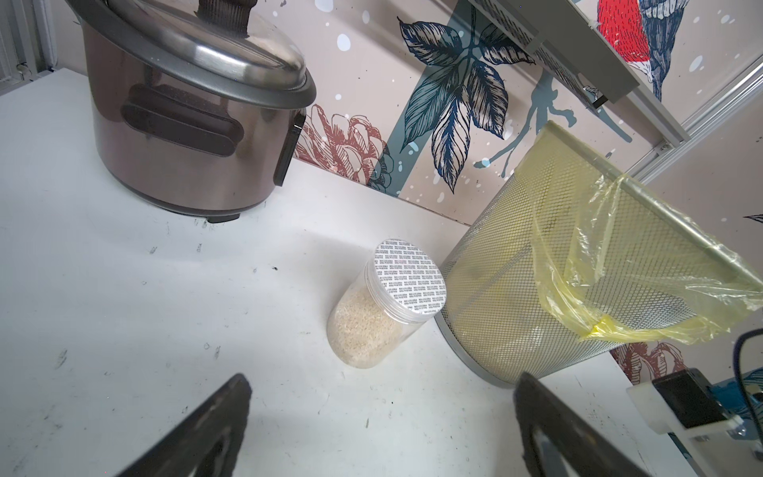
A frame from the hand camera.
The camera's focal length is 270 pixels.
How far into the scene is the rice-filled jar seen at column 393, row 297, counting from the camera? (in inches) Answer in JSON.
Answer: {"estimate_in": 9.0}
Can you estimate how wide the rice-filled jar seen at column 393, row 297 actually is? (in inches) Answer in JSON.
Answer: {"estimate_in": 2.9}
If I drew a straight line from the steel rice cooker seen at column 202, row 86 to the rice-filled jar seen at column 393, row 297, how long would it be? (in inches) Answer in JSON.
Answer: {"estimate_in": 8.7}
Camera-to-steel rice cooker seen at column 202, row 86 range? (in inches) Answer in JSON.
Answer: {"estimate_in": 8.3}
